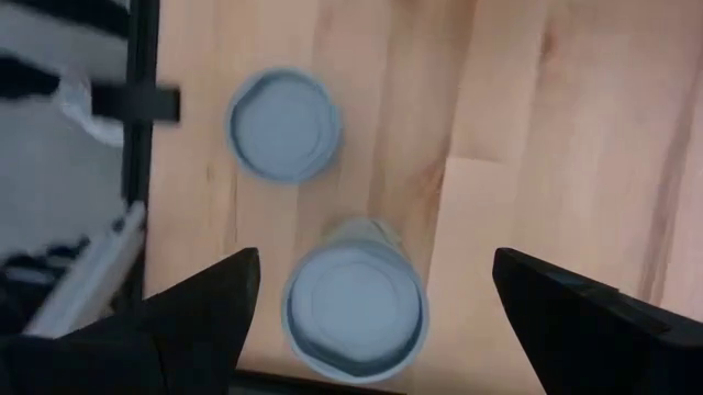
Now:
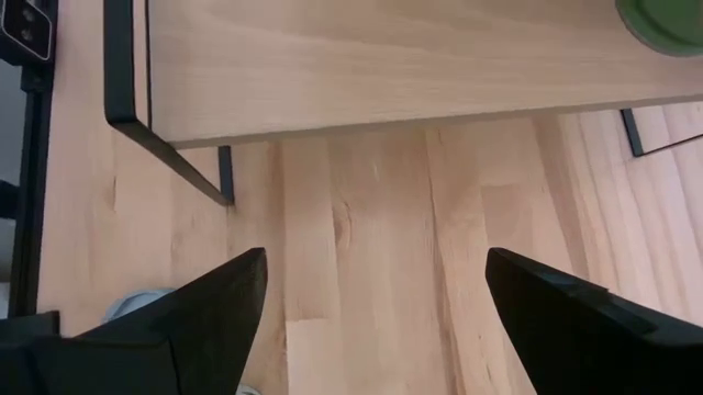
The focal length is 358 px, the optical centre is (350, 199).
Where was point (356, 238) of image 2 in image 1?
[571, 62]
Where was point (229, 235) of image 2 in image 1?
[393, 24]
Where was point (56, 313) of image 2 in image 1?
[176, 87]
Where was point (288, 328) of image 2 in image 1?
[448, 164]
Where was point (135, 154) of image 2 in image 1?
out of view
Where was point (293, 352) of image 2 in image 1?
[449, 196]
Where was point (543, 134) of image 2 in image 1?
out of view
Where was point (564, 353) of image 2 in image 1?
on the gripper
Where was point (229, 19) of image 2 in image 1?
out of view
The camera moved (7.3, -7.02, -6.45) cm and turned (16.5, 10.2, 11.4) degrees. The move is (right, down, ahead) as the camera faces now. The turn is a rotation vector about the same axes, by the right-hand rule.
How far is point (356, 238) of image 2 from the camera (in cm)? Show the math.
In image 1: (571, 62)
Lens distortion: small
Without the rotation = (571, 62) rotated by (-16.5, -10.2, -11.4) degrees = (462, 148)
Shift in x = 462 - 356 = 106 px
Pixels from centre = 462 - 350 = 112 px
Depth = (focal length * move right - pixels from centre * move ahead) / shift = (358 * 7.3 - 112 * (-6.45)) / 106 = (2613.4 - (-722.4)) / 106 = 3335.8 / 106 = 31.5 cm
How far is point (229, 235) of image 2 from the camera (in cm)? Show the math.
In image 1: (393, 24)
Lens distortion: small
Without the rotation = (393, 24) rotated by (-16.5, -10.2, -11.4) degrees = (305, 140)
Shift in y = 140 - 235 = -95 px
Pixels from centre = 140 - 199 = -59 px
Depth = (focal length * move down - pixels from centre * move ahead) / shift = (358 * (-7.02) - (-59) * (-6.45)) / (-95) = (-2513.16 - 380.55) / (-95) = -2893.71 / (-95) = 30.5 cm
